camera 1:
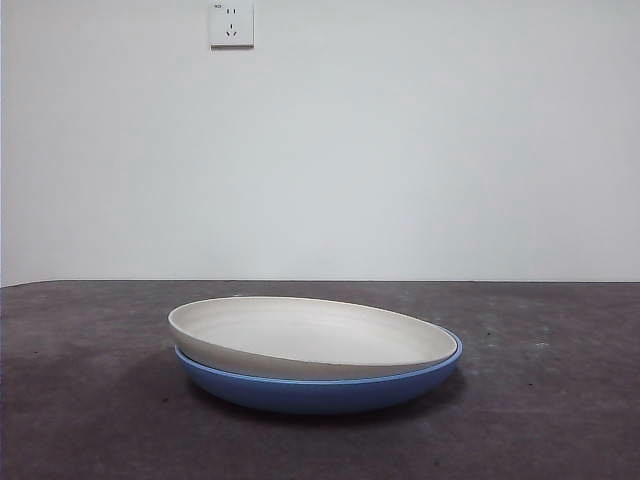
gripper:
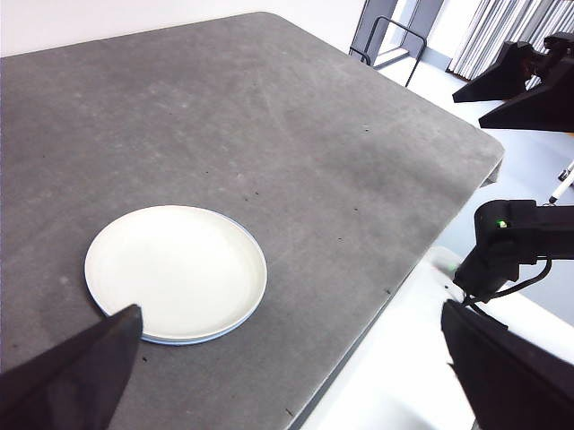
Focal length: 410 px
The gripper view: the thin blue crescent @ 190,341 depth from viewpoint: 44.3cm
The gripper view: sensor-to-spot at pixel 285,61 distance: 101.1cm
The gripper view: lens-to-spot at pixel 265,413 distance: 41.5cm
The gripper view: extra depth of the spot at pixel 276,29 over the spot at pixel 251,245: 59.1cm
